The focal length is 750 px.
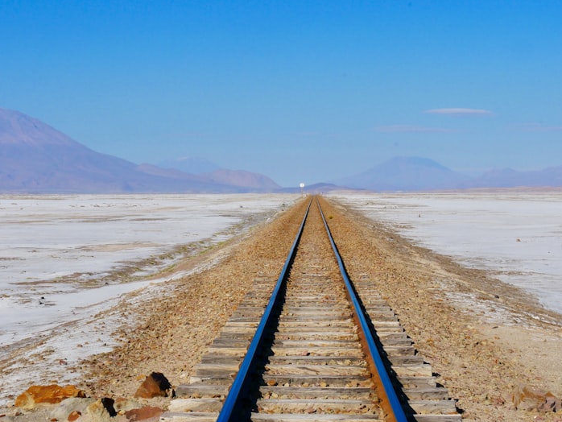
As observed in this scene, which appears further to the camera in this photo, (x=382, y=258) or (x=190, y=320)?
(x=382, y=258)

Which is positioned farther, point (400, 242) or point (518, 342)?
point (400, 242)

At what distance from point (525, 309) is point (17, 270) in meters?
14.1

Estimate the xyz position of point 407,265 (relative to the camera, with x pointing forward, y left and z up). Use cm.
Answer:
(2027, -343, -148)

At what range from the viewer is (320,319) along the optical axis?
10.8 m

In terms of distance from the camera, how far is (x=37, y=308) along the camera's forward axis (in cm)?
1500

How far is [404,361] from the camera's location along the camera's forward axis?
824 cm

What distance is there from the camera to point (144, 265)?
23.8m

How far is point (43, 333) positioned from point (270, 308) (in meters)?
4.23

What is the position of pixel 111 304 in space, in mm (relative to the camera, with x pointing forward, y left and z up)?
(15275, 3487, -1916)

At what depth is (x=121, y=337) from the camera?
11.1 m

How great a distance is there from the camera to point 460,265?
74.5 ft

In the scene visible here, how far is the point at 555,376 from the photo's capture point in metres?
8.69

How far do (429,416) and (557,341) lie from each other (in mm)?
5514

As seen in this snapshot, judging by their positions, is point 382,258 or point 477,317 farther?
point 382,258

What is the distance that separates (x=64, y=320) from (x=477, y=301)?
791cm

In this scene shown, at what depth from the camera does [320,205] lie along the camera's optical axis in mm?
76594

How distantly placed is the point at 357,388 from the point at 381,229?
32.2 meters

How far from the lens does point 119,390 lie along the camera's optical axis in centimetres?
807

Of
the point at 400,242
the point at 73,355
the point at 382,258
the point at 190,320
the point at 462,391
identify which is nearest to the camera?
the point at 462,391

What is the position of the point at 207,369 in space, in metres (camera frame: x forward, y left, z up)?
(7.75, 0.77, -1.65)

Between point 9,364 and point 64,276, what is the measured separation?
34.2 ft

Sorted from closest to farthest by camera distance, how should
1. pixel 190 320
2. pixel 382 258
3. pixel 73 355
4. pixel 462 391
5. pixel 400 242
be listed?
pixel 462 391, pixel 73 355, pixel 190 320, pixel 382 258, pixel 400 242
